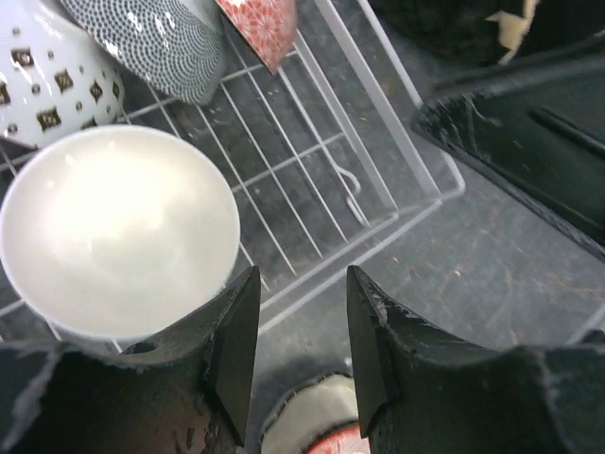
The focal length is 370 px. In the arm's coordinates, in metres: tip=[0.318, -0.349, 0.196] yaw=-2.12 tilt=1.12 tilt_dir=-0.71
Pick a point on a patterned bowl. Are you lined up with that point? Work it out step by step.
Patterned bowl: at (168, 42)
Where the gripper would land, going straight down: (239, 292)
Offset right in the picture ≈ -0.062 m
Offset up in the picture ≈ 0.136 m
Picture right, in the arm's axes = (cos(yaw), sin(yaw)) = (cos(-2.12), sin(-2.12)) = (-0.522, -0.853)
Picture up, in the arm's axes = (-sin(yaw), cos(yaw)) = (0.853, -0.522)
Move = offset right × picture right + offset up × picture up = -0.062 × (-0.522, -0.853) + 0.136 × (0.853, -0.522) = (0.148, -0.018) m
New position = tip + move = (0.318, -0.349) + (0.148, -0.018) = (0.466, -0.367) m
Length of the move = √(0.148² + (-0.018)²) = 0.149 m
Lined up (within 0.02 m)? 0.149 ≥ 0.02, so no
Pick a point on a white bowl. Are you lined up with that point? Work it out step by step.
White bowl: at (120, 219)
Where the gripper would land, going straight down: (239, 292)
Offset right in the picture ≈ -0.086 m
Offset up in the picture ≈ 0.040 m
Picture right, in the arm's axes = (cos(yaw), sin(yaw)) = (cos(-2.12), sin(-2.12)) = (-0.522, -0.853)
Picture up, in the arm's axes = (-sin(yaw), cos(yaw)) = (0.853, -0.522)
Move = offset right × picture right + offset up × picture up = -0.086 × (-0.522, -0.853) + 0.040 × (0.853, -0.522) = (0.079, 0.052) m
New position = tip + move = (0.318, -0.349) + (0.079, 0.052) = (0.397, -0.297) m
Length of the move = √(0.079² + 0.052²) = 0.095 m
Lined up (within 0.02 m)? 0.095 ≥ 0.02, so no
